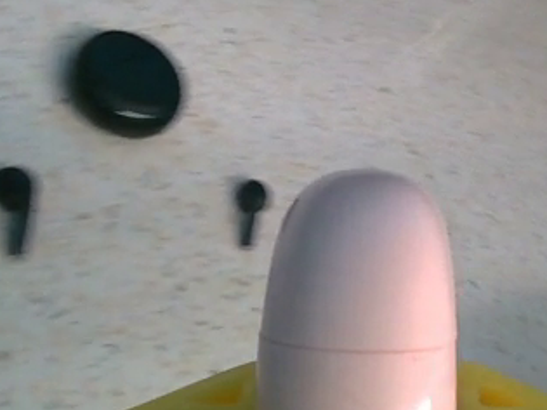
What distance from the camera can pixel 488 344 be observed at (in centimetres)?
35.8

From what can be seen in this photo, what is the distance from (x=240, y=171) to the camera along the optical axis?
12.57 inches

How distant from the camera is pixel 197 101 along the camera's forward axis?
32.3 centimetres

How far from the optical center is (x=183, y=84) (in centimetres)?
29.9

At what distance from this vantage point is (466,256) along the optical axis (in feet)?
1.253

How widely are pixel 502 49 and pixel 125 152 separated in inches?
14.36

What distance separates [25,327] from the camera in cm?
23.6

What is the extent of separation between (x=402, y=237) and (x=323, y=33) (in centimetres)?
35.2

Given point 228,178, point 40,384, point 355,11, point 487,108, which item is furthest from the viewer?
point 487,108

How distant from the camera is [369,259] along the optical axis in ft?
0.223

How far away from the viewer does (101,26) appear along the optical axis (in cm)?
31.2

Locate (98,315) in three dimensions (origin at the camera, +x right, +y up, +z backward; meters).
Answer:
(-0.061, -0.039, -0.251)

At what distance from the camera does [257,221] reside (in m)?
0.308

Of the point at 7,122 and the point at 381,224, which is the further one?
the point at 7,122

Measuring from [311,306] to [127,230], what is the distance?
21.4 cm

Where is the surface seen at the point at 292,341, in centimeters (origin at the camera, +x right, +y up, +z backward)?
(0.2, -1.3, -6.7)

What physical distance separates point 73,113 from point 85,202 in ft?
0.131

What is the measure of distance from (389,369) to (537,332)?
0.358 meters

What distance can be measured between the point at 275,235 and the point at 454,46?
0.852ft

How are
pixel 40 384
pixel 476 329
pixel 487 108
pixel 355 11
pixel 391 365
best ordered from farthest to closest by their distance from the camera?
1. pixel 487 108
2. pixel 355 11
3. pixel 476 329
4. pixel 40 384
5. pixel 391 365

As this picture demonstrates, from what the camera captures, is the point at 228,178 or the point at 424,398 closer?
the point at 424,398

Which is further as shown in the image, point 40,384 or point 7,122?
point 7,122

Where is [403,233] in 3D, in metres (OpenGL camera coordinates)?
(0.014, -0.003, -0.070)
